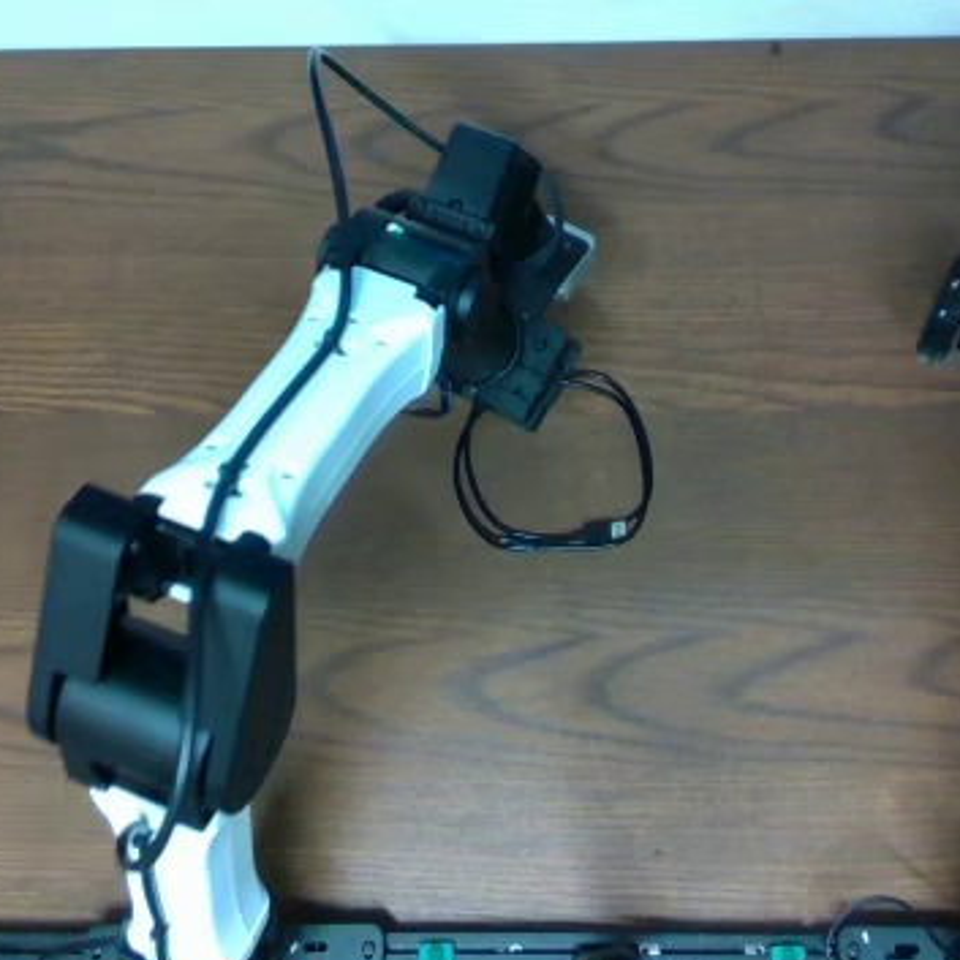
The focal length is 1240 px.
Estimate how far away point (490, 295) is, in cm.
64.7
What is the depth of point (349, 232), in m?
0.610
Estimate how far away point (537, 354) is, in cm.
77.5
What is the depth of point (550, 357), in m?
0.772
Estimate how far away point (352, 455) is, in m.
0.561
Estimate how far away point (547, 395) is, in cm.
79.1
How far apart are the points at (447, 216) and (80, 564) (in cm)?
29.5
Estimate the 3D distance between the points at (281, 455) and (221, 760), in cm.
12.4
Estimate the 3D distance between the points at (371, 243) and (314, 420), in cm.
12.1
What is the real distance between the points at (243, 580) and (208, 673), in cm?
3.9
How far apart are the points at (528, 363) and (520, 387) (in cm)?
1.6
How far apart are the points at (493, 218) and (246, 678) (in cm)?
32.4
